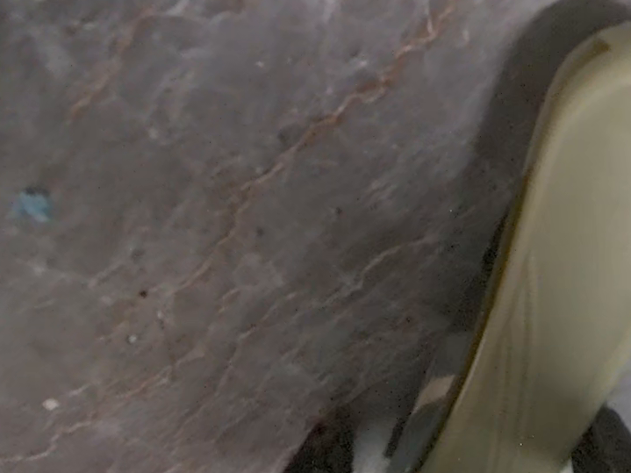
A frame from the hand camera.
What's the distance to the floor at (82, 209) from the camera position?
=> Approximately 8.6 cm.
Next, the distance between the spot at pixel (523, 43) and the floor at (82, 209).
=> My estimate is 5.9 cm.
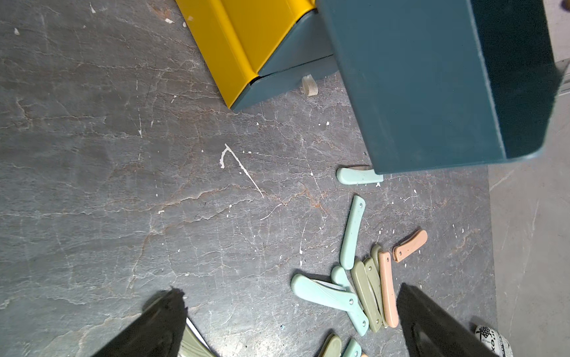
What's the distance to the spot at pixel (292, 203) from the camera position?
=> Approximately 27.5 cm.
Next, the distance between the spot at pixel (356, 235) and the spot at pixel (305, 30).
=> My estimate is 25.2 cm.
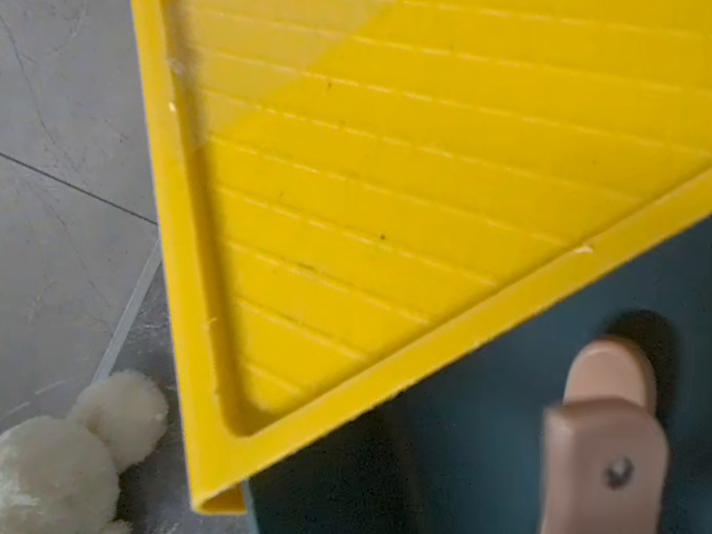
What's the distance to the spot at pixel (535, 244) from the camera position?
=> Approximately 11.1 cm.
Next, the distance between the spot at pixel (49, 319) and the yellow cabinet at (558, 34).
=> My estimate is 53.7 cm.
